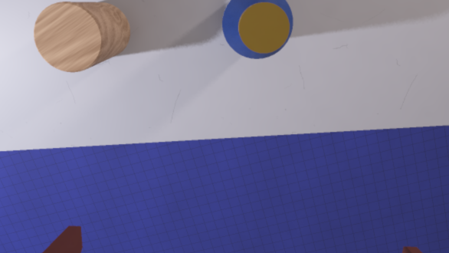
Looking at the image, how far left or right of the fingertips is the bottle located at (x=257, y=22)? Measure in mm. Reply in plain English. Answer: Taken left-right from the claw, the bottle located at (x=257, y=22) is located 11 millimetres right.
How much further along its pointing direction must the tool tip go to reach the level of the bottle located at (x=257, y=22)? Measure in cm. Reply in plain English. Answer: The remaining forward travel before the fingers are even with the bottle located at (x=257, y=22) is 10.8 centimetres.
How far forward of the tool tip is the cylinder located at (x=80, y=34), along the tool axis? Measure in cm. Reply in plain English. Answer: Along the gripper's pointing direction, the cylinder located at (x=80, y=34) lies ahead of the fingertips by 17.2 centimetres.
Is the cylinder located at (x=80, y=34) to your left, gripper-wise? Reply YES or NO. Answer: YES
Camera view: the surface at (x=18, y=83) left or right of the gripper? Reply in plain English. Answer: To reach the surface at (x=18, y=83), the hand has to go left.
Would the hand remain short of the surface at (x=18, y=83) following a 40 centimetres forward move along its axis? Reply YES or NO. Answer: NO
